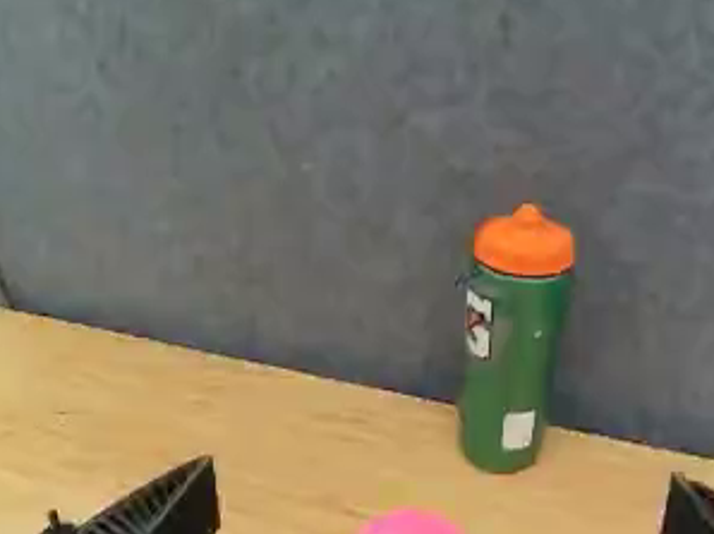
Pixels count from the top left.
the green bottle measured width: 0.067m.
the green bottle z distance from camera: 0.379m.
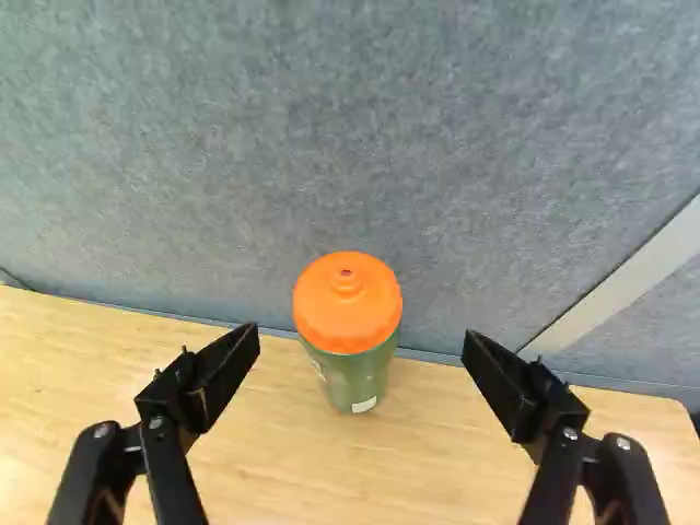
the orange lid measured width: 0.068m.
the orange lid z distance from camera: 0.152m.
